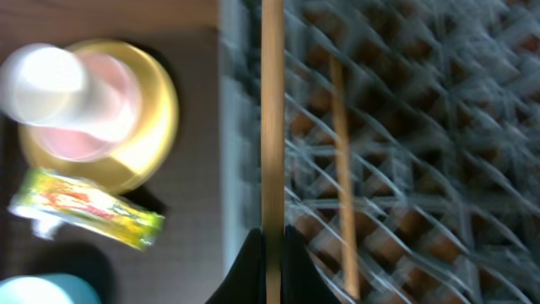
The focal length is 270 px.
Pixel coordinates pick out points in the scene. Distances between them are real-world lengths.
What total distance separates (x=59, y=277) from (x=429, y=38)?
1.538 feet

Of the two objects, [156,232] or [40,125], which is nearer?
[40,125]

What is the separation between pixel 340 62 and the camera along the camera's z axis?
0.297m

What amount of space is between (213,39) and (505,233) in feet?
1.209

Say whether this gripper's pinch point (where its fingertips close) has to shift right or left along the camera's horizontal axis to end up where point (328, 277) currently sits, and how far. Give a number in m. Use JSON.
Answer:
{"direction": "right", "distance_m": 0.062}

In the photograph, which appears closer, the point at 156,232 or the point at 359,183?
the point at 359,183

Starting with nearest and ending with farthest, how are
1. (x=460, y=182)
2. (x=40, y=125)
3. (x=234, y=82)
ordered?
(x=234, y=82), (x=40, y=125), (x=460, y=182)

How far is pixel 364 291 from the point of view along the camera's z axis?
26.8 centimetres

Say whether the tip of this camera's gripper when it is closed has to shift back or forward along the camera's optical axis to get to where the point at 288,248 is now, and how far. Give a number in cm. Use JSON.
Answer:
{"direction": "back", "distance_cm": 2.0}

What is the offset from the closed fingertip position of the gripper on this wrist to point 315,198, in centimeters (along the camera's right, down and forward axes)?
(4.9, 1.5, 18.7)

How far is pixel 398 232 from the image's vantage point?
0.886 ft

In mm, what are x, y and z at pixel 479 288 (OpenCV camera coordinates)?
(200, 130, 256)

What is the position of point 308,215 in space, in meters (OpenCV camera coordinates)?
(0.042, 0.067, 0.282)

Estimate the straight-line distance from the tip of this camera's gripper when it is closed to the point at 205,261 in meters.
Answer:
0.228

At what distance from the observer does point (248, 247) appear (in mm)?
76

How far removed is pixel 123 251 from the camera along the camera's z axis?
12.10 inches

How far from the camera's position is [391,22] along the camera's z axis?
0.295 m

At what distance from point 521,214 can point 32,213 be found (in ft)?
1.626

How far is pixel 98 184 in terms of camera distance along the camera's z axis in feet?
1.025

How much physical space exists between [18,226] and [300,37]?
39.8 cm

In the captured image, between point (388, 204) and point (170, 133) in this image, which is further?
point (170, 133)

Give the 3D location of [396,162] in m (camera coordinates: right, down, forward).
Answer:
(0.131, 0.012, 0.277)

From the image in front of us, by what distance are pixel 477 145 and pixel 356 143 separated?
0.117m

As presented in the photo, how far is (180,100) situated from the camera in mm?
324

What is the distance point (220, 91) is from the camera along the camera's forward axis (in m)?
0.317

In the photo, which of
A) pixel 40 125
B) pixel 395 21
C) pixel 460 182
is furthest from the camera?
pixel 395 21

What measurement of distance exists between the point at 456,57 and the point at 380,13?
0.091 meters
